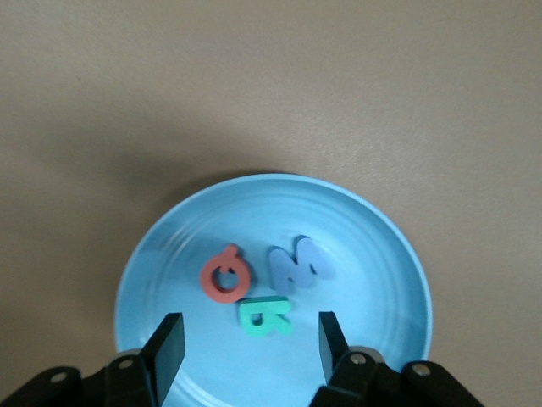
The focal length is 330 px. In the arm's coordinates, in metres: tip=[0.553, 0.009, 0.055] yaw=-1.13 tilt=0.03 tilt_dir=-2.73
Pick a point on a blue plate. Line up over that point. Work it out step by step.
Blue plate: at (377, 292)
Going straight down, the gripper lands at: (255, 283)
Error right in the image ≈ 0.079 m
Error up in the image ≈ -0.008 m
Image right, in the arm's axes = (cos(yaw), sin(yaw)) = (cos(-1.13), sin(-1.13)) = (0.427, -0.904)
Image up, in the arm's axes = (-sin(yaw), cos(yaw)) = (0.904, 0.427)
Move = error right × image right + error up × image up = 0.079 × (0.427, -0.904) + (-0.008) × (0.904, 0.427) = (0.027, -0.075) m
Target = tip + move = (0.553, 0.009) + (0.027, -0.075) = (0.580, -0.066) m
Distance to move = √(0.027² + (-0.075)²) = 0.080 m
Lined up before the move (within 0.02 m)? 0.080 ≥ 0.02, so no
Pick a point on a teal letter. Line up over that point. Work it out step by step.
Teal letter: at (260, 317)
Going straight down, the gripper lands at: (255, 283)
Error right in the image ≈ 0.002 m
Error up in the image ≈ -0.023 m
Image right, in the arm's axes = (cos(yaw), sin(yaw)) = (cos(-1.13), sin(-1.13)) = (0.427, -0.904)
Image up, in the arm's axes = (-sin(yaw), cos(yaw)) = (0.904, 0.427)
Move = error right × image right + error up × image up = 0.002 × (0.427, -0.904) + (-0.023) × (0.904, 0.427) = (-0.020, -0.012) m
Target = tip + move = (0.553, 0.009) + (-0.020, -0.012) = (0.533, -0.003) m
Distance to move = √((-0.020)² + (-0.012)²) = 0.023 m
Lined up before the move (within 0.02 m)? 0.023 ≥ 0.02, so no
